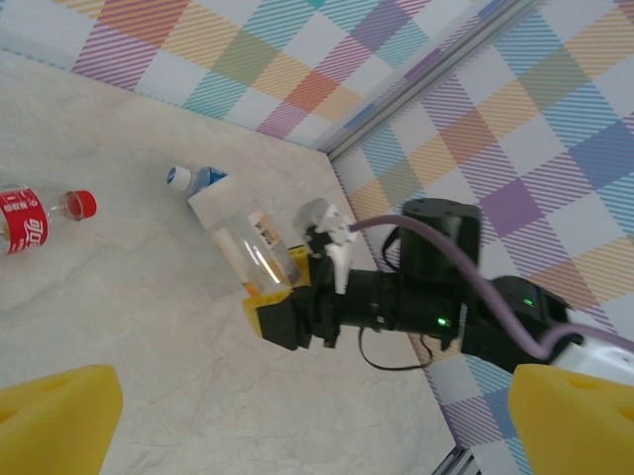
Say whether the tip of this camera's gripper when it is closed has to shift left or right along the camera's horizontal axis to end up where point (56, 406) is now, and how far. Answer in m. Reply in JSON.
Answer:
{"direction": "left", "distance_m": 0.048}

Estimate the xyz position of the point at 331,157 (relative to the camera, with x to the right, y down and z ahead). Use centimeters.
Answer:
(5.1, -20.5, 98.5)

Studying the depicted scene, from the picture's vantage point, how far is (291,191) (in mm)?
777

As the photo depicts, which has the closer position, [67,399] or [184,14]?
[67,399]

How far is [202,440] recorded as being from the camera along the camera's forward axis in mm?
408

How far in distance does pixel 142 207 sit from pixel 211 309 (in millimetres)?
159

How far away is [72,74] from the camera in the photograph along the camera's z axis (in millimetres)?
520

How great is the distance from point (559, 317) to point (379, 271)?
153 mm

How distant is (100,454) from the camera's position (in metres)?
0.086

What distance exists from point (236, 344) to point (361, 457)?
254mm

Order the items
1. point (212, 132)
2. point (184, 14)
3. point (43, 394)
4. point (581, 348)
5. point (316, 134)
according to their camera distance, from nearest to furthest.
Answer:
point (43, 394) → point (581, 348) → point (184, 14) → point (212, 132) → point (316, 134)

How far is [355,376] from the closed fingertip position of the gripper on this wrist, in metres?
0.582

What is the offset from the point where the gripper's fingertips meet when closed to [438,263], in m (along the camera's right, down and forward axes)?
(0.105, -0.014, 0.231)

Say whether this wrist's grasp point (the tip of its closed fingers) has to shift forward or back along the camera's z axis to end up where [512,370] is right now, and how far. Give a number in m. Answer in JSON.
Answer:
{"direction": "forward", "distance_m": 0.219}

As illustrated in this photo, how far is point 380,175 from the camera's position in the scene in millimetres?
933

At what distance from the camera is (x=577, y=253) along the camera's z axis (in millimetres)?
685

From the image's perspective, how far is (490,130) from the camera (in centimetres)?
78.0

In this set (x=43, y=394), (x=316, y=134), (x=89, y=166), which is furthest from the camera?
(x=316, y=134)

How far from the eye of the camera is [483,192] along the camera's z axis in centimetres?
78.7

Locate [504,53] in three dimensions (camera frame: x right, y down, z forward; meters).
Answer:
(0.384, -0.368, 0.765)

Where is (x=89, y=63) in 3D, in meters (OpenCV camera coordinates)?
(-0.310, -0.245, 0.538)

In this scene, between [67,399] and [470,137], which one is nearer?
[67,399]

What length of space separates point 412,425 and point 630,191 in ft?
1.777

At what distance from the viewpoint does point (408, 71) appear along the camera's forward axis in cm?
83.2

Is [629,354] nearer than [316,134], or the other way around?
[629,354]

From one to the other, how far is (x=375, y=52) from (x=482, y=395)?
2.314 ft

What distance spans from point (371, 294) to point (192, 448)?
0.246 metres
